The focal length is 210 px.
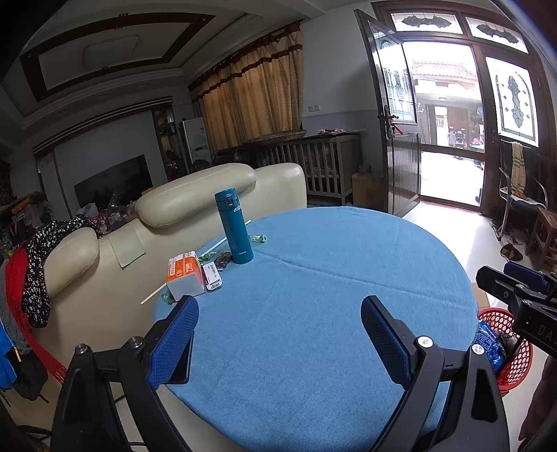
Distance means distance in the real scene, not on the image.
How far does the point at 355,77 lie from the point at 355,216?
2.299 metres

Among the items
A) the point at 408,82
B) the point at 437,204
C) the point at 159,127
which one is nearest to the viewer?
the point at 408,82

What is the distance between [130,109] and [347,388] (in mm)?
5000

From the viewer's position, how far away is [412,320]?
0.341 metres

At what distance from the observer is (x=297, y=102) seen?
262.5cm

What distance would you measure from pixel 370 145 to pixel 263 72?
2.025 m

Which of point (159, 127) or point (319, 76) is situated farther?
point (159, 127)

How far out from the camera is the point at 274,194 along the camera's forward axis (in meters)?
1.033

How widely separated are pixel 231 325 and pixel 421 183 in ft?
9.469

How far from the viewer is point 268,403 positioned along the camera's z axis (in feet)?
0.861

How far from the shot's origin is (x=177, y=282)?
0.494 meters

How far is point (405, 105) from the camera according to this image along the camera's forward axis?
154.1 cm

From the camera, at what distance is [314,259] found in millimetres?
595

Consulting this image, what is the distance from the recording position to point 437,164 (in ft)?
6.725

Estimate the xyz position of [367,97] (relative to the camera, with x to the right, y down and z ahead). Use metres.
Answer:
(1.076, -1.707, 2.007)

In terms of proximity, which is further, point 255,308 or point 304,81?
point 304,81

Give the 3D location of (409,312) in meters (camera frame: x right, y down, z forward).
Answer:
(0.268, 0.151, 0.360)

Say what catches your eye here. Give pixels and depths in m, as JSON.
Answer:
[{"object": "open door", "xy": [400, 132], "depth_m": 1.372}, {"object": "round blue-clothed table", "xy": [331, 296], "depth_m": 0.455}, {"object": "white label card", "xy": [212, 276], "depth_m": 0.572}, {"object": "crib", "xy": [313, 163], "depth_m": 2.272}, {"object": "cream leather sofa", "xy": [195, 194], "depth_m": 0.730}, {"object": "dark wrapper", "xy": [222, 260], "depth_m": 0.657}]
